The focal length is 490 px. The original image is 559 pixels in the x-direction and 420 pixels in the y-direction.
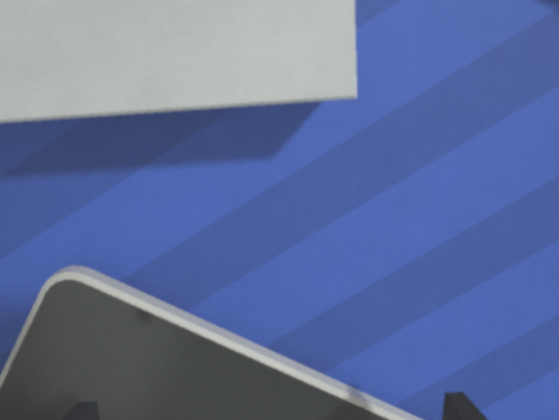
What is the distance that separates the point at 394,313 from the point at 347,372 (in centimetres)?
3.0

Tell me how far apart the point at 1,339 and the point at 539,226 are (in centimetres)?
19.4

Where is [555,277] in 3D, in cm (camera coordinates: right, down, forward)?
(10.1, 2.5, 17.6)

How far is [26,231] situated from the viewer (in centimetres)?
16.5

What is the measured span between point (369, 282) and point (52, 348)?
111 millimetres

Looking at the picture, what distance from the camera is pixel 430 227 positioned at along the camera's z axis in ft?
0.553

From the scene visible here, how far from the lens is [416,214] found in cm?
16.7

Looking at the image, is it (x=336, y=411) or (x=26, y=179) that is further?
(x=336, y=411)

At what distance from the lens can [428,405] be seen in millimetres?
192

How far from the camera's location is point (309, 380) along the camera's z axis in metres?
0.178

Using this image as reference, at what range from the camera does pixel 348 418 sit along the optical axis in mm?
182

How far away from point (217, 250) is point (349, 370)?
6.9 cm

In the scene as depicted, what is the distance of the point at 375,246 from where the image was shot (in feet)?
0.558

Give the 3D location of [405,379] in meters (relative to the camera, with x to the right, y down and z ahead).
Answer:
(0.048, 0.065, 0.188)

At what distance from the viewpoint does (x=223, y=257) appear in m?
0.170

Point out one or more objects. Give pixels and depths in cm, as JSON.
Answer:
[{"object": "phone", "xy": [170, 378], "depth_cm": 17.5}]
